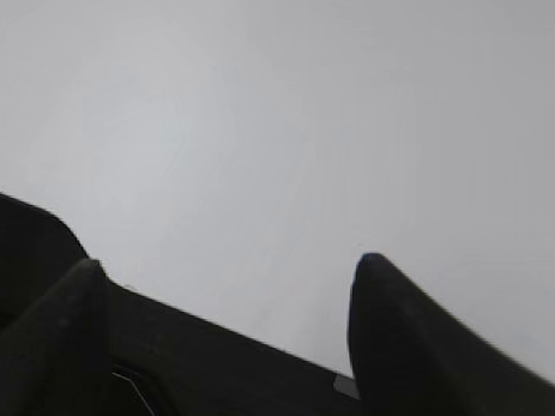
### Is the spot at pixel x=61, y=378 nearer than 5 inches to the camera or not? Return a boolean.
True

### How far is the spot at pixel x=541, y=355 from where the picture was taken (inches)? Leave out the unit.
12.6

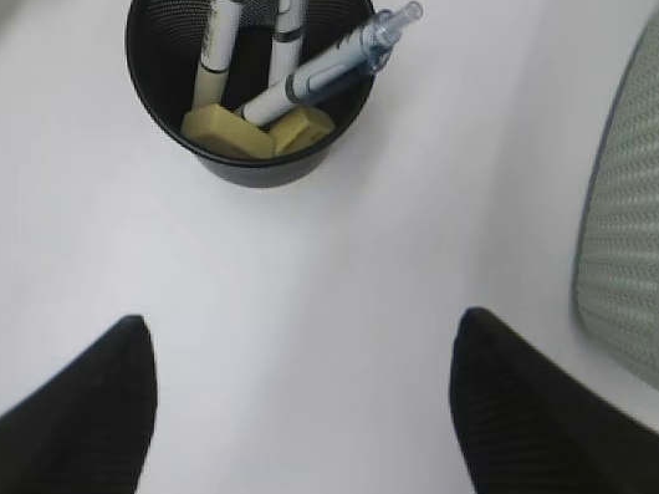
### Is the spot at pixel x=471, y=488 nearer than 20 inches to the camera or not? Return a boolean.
True

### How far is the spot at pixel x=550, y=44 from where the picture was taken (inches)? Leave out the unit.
12.0

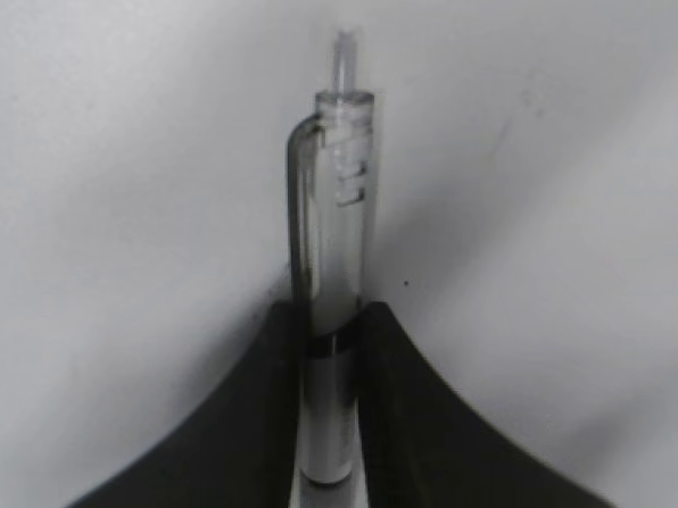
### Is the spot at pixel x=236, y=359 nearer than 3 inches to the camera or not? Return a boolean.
False

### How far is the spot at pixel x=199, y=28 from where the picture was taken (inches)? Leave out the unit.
3.6

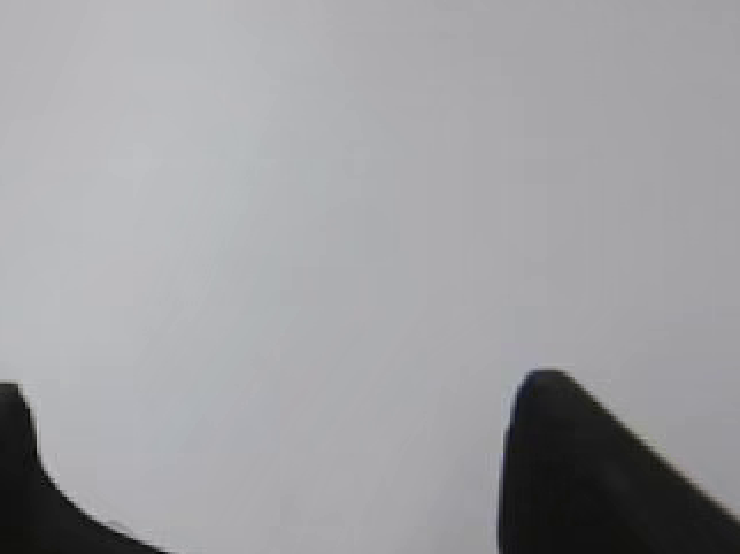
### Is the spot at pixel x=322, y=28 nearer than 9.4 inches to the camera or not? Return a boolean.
False

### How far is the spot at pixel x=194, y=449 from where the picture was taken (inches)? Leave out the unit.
12.6

